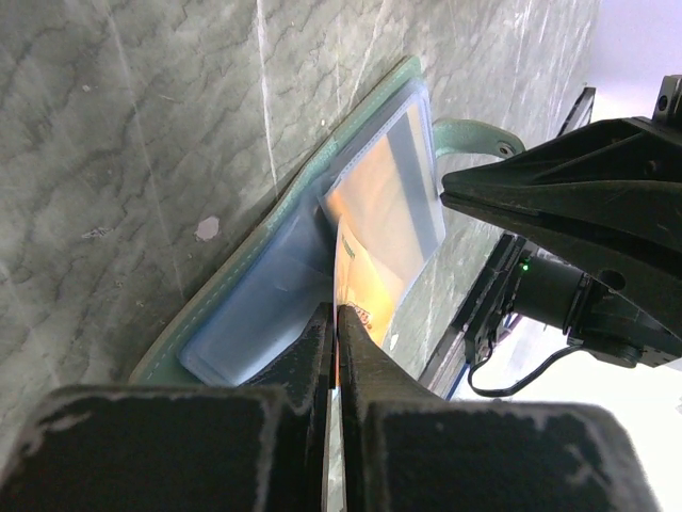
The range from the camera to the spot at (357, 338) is 11.0 cm.
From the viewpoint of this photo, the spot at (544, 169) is 18.3 cm away.
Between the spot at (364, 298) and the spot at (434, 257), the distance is 10.3 cm.
